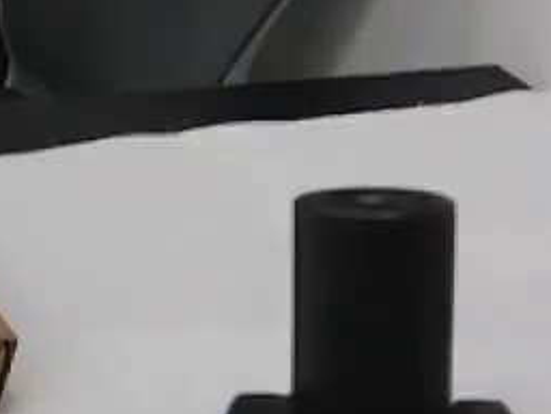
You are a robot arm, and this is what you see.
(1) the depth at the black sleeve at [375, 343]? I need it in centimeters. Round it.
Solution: The black sleeve at [375, 343] sits 11 centimeters from the camera.
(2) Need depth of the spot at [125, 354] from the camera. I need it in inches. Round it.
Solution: The camera is separated from the spot at [125, 354] by 19 inches.
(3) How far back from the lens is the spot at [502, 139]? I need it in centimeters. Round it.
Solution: From where the picture was taken, the spot at [502, 139] is about 78 centimeters away.
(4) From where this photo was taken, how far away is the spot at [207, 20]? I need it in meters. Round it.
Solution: The distance from the camera to the spot at [207, 20] is 1.00 meters.
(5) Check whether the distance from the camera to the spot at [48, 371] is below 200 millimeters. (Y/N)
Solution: N.
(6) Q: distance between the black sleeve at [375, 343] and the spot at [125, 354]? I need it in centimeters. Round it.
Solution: The distance of the black sleeve at [375, 343] from the spot at [125, 354] is about 38 centimeters.
